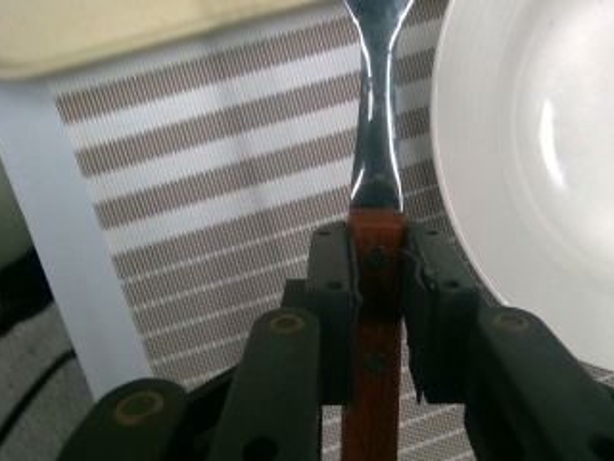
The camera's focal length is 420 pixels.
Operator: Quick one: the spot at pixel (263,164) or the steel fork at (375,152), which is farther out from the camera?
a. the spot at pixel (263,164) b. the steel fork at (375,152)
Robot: a. the spot at pixel (263,164)
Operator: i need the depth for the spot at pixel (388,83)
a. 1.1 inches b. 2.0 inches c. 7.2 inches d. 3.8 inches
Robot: d. 3.8 inches
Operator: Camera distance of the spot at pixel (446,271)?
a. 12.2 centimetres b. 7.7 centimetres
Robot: b. 7.7 centimetres
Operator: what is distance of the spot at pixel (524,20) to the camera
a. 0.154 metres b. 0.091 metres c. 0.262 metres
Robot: a. 0.154 metres
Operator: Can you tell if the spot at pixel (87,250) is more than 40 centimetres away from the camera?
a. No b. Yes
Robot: a. No
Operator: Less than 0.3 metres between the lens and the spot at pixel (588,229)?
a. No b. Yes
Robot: b. Yes
